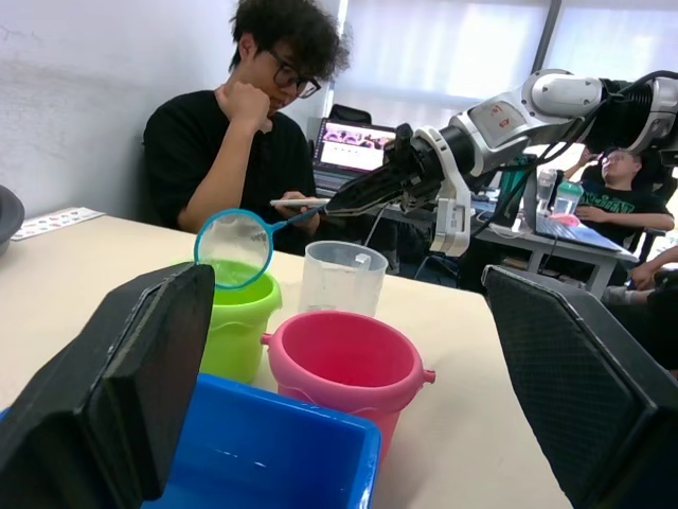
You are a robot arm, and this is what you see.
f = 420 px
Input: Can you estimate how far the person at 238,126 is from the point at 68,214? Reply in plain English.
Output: It's about 36.8 cm.
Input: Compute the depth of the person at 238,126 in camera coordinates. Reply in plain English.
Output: The depth is 85.7 cm.
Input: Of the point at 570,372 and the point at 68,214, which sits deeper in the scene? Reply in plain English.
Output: The more distant is the point at 68,214.
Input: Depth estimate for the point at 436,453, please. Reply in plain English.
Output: About 35.1 cm from the camera.
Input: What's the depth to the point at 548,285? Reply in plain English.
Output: Around 7.9 cm.
